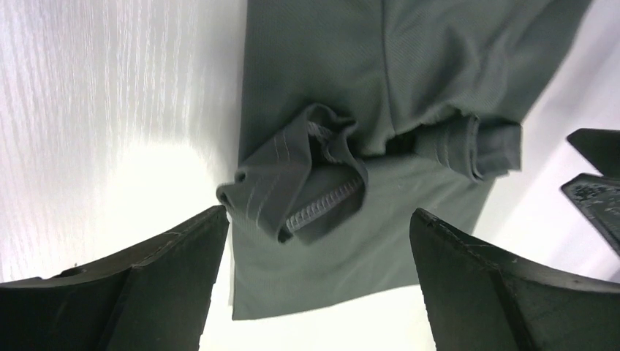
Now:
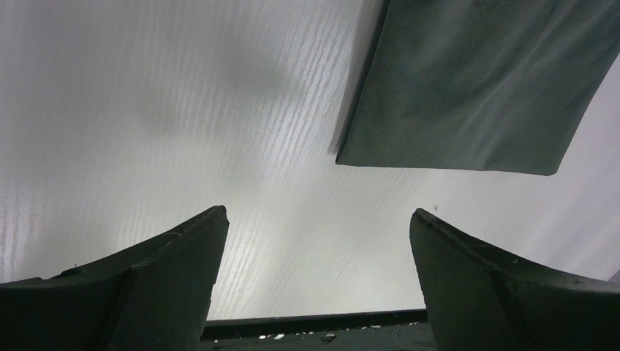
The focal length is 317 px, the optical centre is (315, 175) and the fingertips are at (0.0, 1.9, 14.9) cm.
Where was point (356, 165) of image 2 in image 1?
[252, 318]
